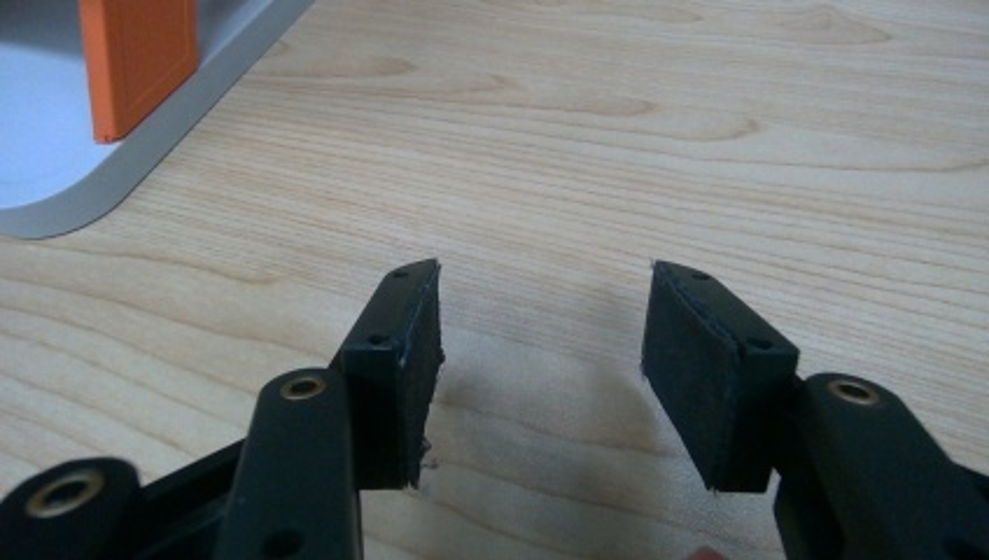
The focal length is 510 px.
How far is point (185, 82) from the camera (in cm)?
15.8
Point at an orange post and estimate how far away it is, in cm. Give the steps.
Position in the image: (138, 31)
Endpoints: (88, 71), (197, 66)
Size in the image = √((197 - 88)² + (71 - 66)²) = 109 px
Real size ≈ 3.1 cm
Depth = focal length · real size / size in the image = 510 · 3.1 / 109 = 14.5 cm
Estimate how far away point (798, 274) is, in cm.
12.9
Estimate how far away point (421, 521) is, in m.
0.100
